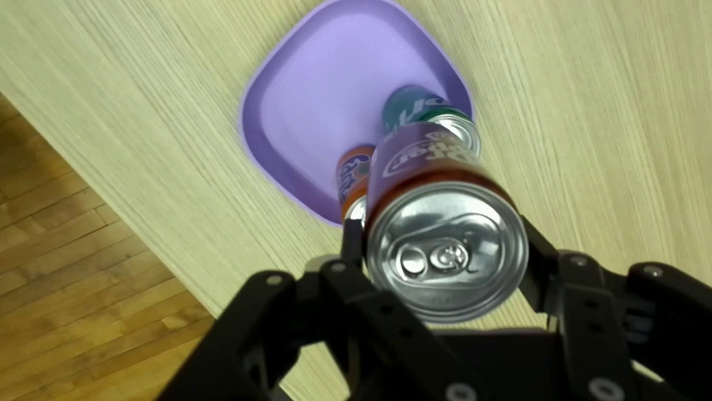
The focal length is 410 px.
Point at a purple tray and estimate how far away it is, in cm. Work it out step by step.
Pixel: (357, 50)
Endpoints: (262, 169), (428, 34)
Size in the image = √((428 − 262)² + (169 − 34)²) = 214 px
True size ≈ 18.6 cm
Distance from the camera = focal length × true size / size in the image = 410 × 18.6 / 214 = 35.6 cm
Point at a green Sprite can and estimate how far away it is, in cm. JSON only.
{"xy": [414, 104], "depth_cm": 31.9}
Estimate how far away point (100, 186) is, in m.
0.387
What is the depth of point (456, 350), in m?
0.092
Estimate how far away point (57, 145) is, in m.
0.367
